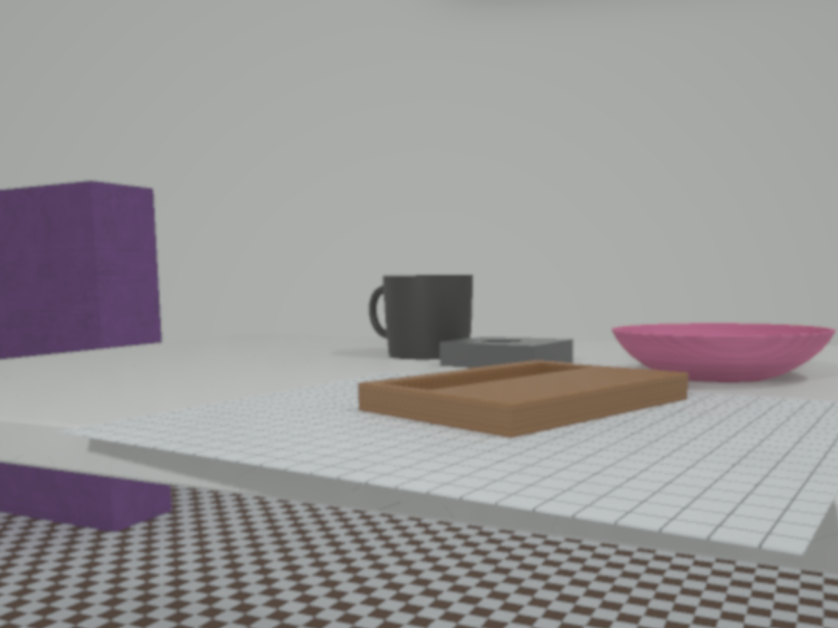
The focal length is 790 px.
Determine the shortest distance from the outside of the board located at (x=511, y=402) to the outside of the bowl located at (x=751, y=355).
Approximately 0.05 metres.
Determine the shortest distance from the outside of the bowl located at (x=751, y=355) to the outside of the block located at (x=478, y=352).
Approximately 0.06 metres.
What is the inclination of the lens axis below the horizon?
Approximately 2 deg.
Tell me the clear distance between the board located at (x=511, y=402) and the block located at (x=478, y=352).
Approximately 0.08 metres.
